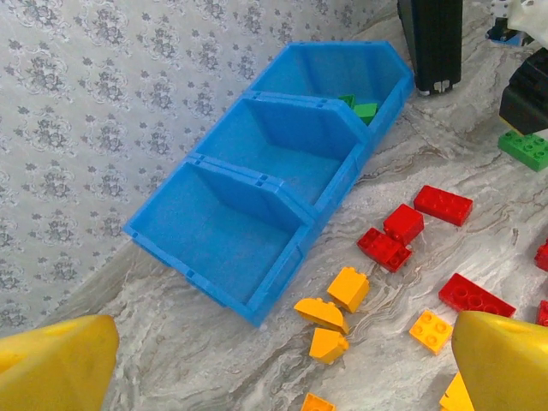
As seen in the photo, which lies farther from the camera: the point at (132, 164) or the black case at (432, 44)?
The point at (132, 164).
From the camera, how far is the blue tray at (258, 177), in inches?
Approx. 17.6 inches.
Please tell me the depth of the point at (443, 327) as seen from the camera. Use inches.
Approx. 13.6 inches.
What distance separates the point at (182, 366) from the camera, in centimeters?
Approx. 45.4 centimeters.
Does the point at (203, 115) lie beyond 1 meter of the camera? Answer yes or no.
No.
